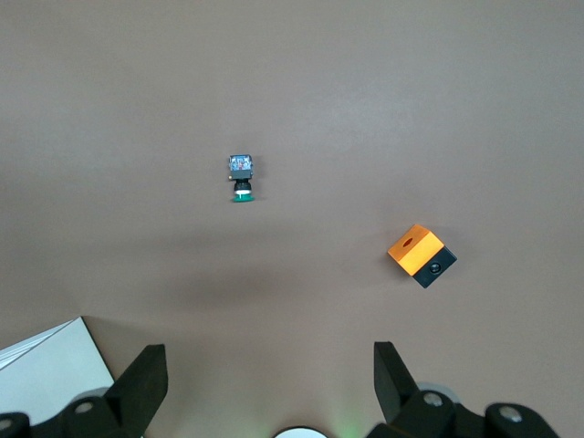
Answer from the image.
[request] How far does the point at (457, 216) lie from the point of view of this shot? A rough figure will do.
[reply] 63 cm.
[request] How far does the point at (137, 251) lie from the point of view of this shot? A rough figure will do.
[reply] 65 cm.
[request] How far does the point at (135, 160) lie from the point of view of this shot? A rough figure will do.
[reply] 62 cm.
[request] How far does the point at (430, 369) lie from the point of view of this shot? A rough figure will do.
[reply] 68 cm.
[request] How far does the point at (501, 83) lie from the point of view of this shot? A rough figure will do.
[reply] 59 cm.
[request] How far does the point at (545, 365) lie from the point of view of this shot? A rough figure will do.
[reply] 67 cm.
